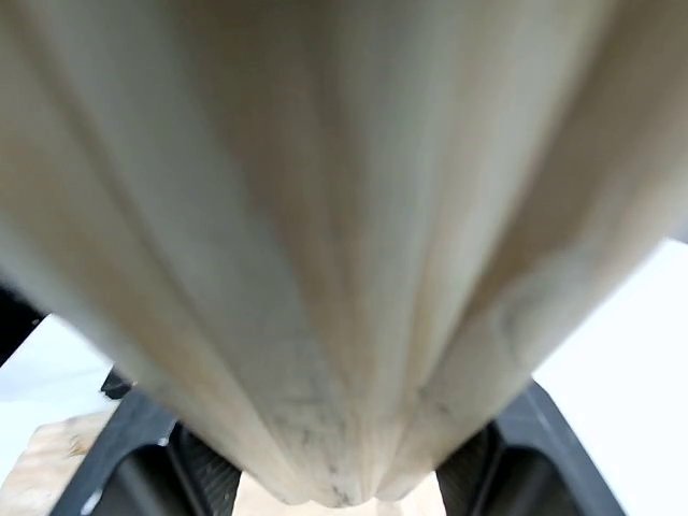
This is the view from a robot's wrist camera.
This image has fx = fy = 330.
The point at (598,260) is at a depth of 13.1 centimetres.
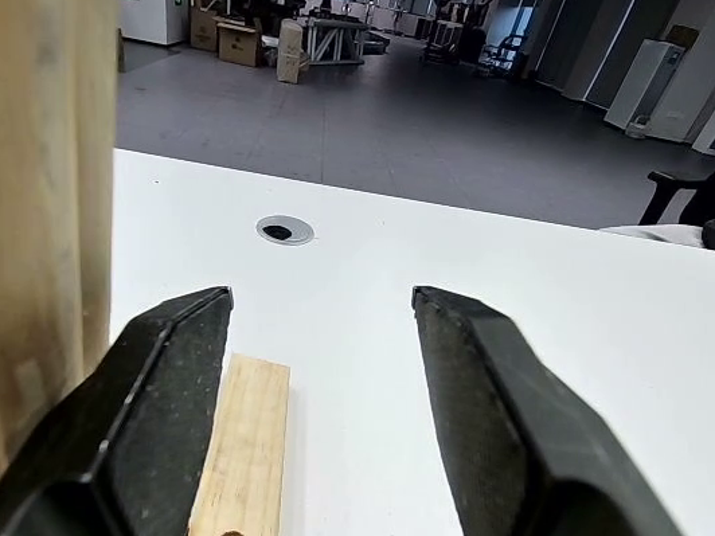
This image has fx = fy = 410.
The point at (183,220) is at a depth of 37.9 centimetres.
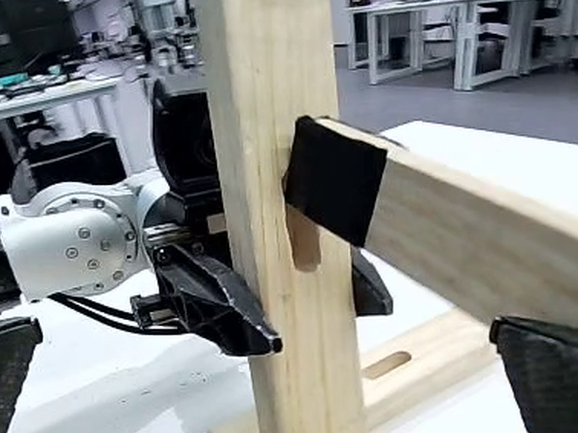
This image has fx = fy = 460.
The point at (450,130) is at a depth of 71.3 centimetres.
